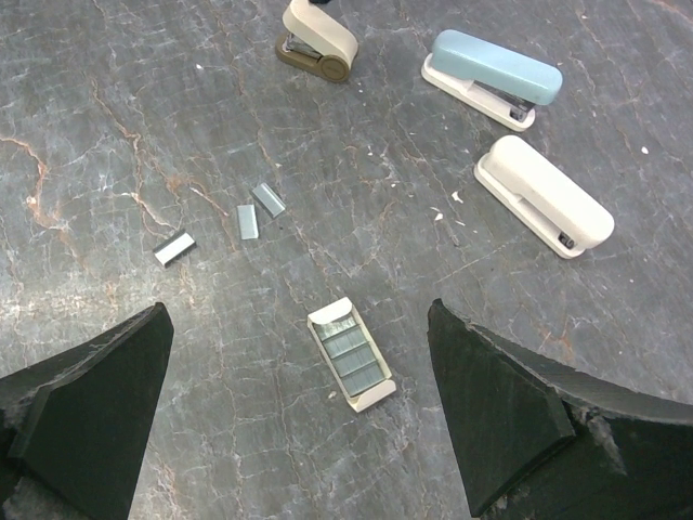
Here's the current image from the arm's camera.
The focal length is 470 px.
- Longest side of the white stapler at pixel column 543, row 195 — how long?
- About 10.3 centimeters.
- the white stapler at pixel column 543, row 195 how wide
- About 4.5 centimeters across.
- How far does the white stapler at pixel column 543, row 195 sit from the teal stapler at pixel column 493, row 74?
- Around 10.7 centimeters, point to point.
